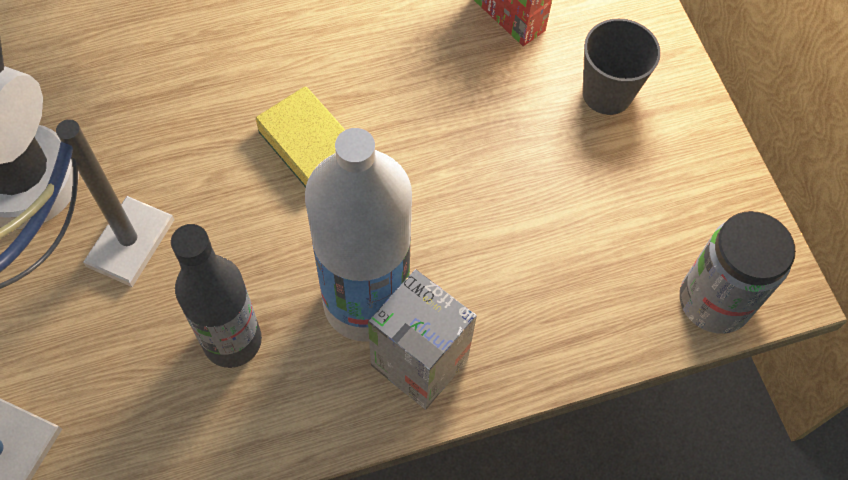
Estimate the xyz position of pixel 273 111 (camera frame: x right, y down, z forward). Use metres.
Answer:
(-0.164, -0.140, 1.094)

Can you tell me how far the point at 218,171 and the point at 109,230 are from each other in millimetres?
132

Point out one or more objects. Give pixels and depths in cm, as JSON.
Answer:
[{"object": "bottle", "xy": [214, 300], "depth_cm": 86.1}, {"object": "jar", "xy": [737, 271], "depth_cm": 90.9}]

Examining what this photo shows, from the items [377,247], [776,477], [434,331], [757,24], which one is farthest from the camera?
[776,477]

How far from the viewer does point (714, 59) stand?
1.606 meters

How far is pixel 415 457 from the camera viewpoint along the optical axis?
98.5 centimetres

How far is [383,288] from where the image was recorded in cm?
90.2

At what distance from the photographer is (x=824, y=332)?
3.456 ft

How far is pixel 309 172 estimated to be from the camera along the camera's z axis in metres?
1.063

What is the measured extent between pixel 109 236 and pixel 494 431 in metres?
0.444

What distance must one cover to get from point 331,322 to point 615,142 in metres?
0.380

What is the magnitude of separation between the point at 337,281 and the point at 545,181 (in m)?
0.314

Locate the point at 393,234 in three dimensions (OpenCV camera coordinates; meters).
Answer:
(-0.025, -0.004, 0.816)

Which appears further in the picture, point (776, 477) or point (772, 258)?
point (776, 477)

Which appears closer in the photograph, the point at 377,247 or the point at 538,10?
the point at 377,247

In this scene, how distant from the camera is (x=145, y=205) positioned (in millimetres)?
1057

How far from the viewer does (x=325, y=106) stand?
1.134 m

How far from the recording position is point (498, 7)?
1.167 meters
